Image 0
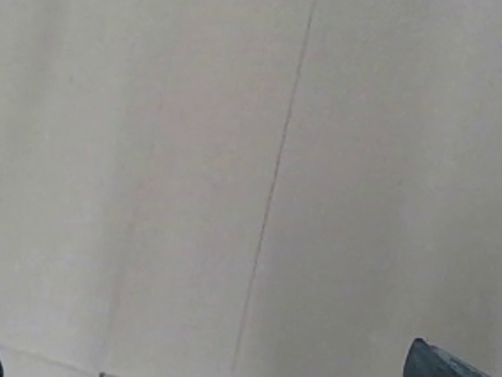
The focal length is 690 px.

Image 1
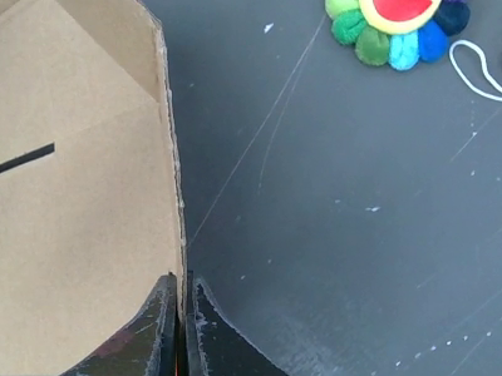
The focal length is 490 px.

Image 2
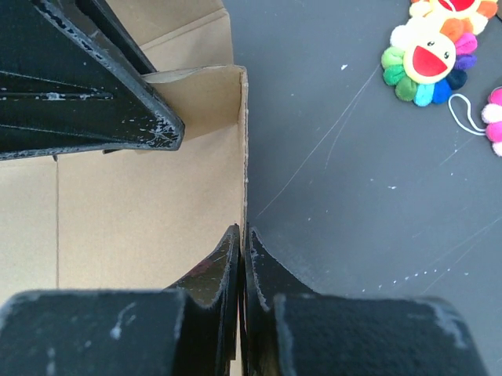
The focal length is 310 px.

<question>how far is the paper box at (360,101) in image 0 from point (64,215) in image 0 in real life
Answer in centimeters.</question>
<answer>13 cm.</answer>
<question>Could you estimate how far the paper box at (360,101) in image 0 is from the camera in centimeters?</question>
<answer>26 cm.</answer>
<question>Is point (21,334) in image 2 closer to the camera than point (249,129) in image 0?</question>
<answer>Yes.</answer>
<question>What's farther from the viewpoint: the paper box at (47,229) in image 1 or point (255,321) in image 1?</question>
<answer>Point (255,321) in image 1.</answer>
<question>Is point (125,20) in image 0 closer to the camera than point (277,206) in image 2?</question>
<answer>No.</answer>
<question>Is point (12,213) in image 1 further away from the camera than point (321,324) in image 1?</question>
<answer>No.</answer>
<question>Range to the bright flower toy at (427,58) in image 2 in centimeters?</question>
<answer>25 cm.</answer>
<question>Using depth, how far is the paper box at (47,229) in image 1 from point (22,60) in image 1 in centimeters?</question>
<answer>8 cm.</answer>
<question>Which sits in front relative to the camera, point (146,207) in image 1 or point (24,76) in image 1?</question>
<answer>Point (146,207) in image 1.</answer>
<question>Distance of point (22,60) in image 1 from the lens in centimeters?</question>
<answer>21 cm.</answer>
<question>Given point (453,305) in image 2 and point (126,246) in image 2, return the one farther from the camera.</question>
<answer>Point (453,305) in image 2.</answer>
